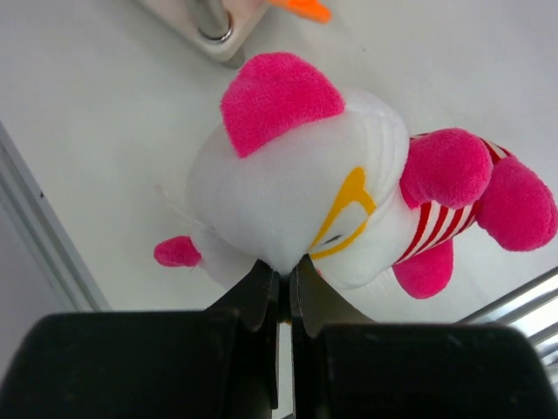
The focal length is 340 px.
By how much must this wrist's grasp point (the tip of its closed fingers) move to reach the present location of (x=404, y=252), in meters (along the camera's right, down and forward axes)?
(0.058, 0.002, 0.016)

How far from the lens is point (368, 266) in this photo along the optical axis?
15.4 centimetres

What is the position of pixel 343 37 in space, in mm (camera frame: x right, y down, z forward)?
(58, -165, 325)

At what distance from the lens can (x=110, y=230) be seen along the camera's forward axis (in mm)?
343

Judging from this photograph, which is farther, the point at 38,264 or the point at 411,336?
the point at 38,264

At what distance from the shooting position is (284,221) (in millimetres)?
107

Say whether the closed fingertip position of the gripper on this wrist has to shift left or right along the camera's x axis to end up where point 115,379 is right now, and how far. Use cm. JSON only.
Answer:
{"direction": "left", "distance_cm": 1.6}

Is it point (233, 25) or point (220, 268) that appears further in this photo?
point (233, 25)

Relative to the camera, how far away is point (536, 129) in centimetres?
31.7

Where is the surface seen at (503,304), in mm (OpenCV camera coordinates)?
(211, 90, 323)

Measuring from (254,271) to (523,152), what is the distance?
12.75 inches

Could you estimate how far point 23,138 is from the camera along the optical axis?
346 millimetres

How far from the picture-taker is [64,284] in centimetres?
37.0

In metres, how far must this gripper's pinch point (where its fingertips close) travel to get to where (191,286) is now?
0.220

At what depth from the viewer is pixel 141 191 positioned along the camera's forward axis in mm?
340

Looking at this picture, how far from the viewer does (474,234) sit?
1.059 ft

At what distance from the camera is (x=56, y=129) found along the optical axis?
34.4 centimetres

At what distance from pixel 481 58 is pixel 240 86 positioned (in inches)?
12.28

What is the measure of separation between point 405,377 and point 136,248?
351 mm

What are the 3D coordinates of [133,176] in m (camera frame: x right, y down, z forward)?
(-0.150, -0.033, 0.340)

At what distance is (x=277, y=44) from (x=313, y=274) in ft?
0.945

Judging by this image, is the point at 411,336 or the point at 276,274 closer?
the point at 411,336

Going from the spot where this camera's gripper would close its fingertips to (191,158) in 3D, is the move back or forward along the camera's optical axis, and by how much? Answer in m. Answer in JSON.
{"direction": "forward", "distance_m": 0.187}

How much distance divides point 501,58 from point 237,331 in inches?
15.02

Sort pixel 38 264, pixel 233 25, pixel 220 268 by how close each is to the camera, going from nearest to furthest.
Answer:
pixel 220 268, pixel 233 25, pixel 38 264

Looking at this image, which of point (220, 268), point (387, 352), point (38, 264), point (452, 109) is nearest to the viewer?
point (387, 352)

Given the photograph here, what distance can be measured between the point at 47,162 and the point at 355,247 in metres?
0.343
